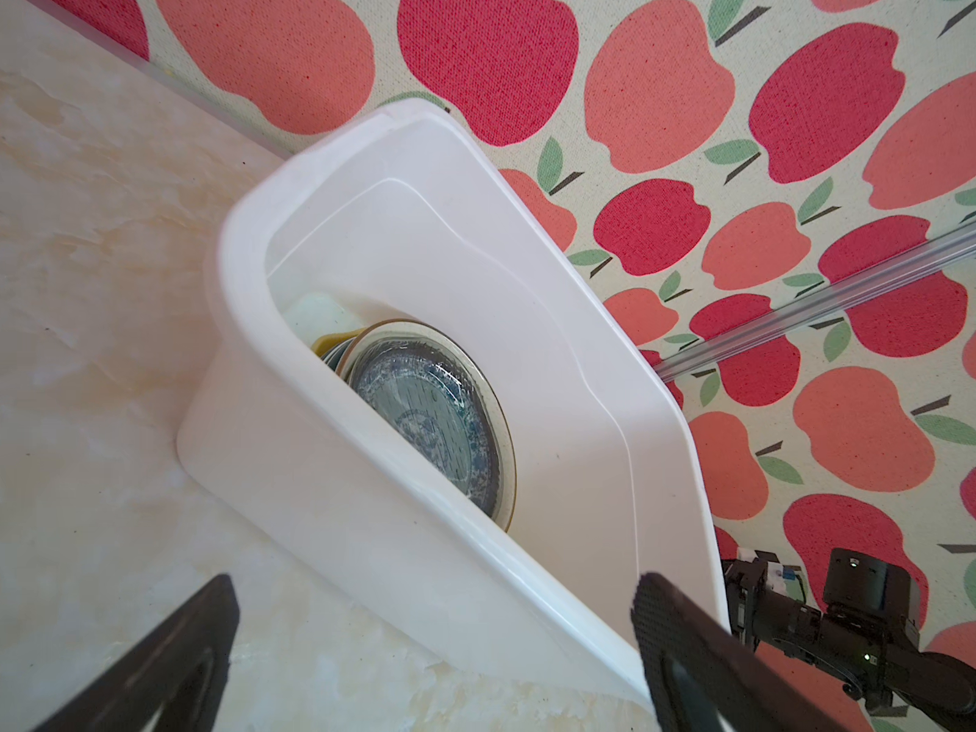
Looking down the gripper's axis, the fingertips are behind the white plastic bin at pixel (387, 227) by twenty-six centimetres.
For the arm to point straight at the white plastic bin, its up/down shift in the gripper's own frame is three centimetres up.
Measured sideways from the fingers, the position of the white plastic bin is four centimetres left.
